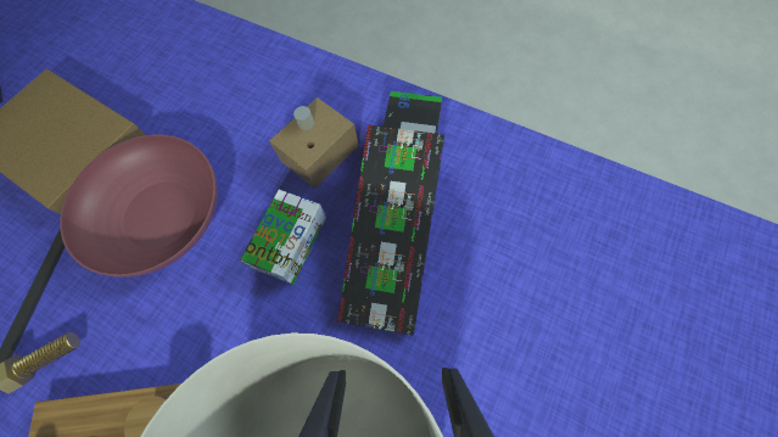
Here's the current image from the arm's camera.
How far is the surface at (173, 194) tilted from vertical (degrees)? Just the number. 90
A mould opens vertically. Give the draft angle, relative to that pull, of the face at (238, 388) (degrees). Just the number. 1
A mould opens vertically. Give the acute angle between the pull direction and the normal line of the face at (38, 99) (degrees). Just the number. 0
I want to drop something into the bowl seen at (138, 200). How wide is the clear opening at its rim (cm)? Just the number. 14
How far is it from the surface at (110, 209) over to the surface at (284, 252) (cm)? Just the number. 19
